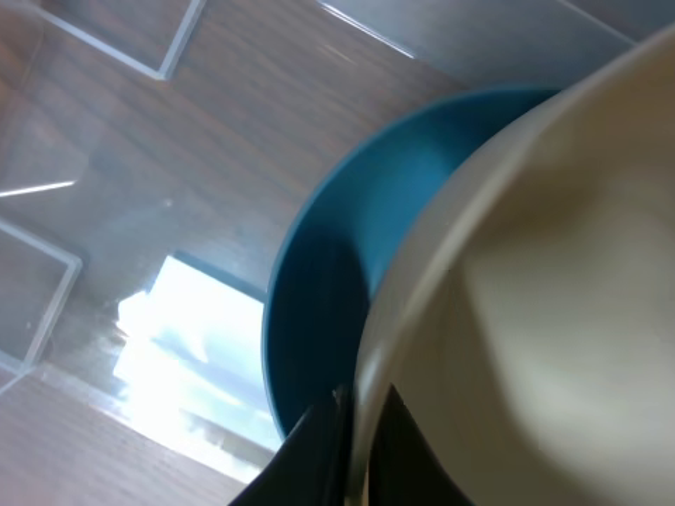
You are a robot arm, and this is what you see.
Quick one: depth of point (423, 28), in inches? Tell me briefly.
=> Measured from the camera, point (423, 28) is 9 inches away.
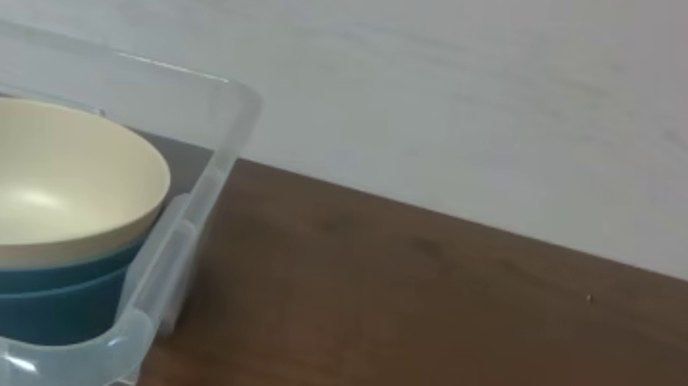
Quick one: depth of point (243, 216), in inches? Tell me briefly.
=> Measured from the camera, point (243, 216) is 20 inches away.
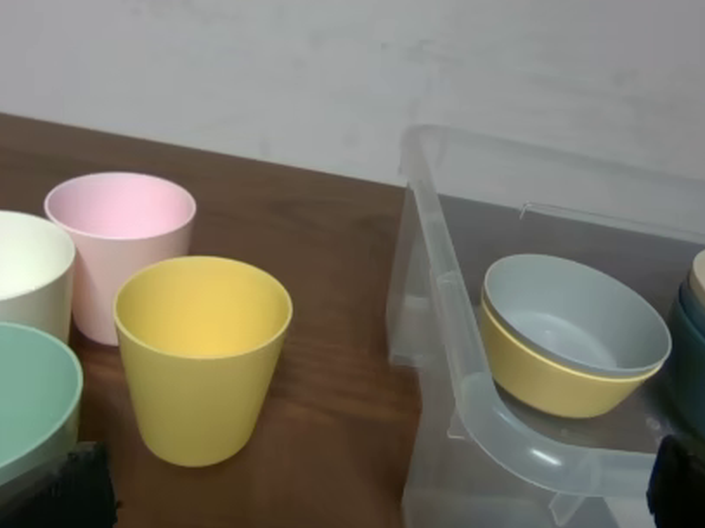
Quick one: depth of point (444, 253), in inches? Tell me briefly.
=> Measured from the camera, point (444, 253) is 9 inches away.
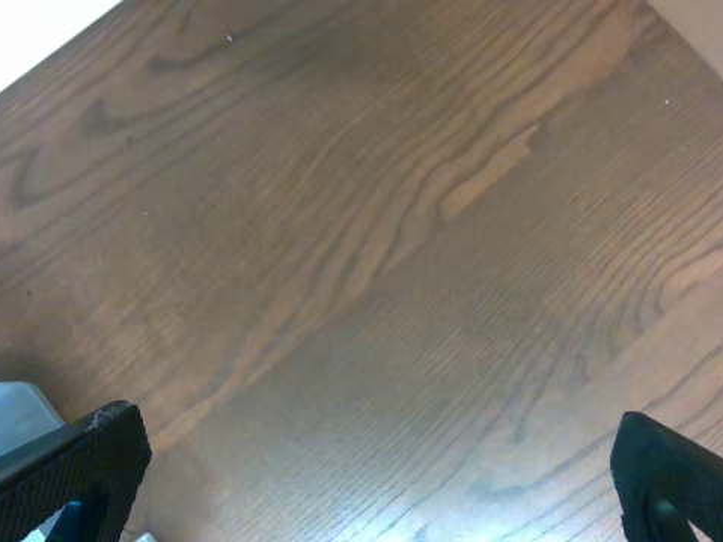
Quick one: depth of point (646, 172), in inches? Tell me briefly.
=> Measured from the camera, point (646, 172) is 16 inches away.
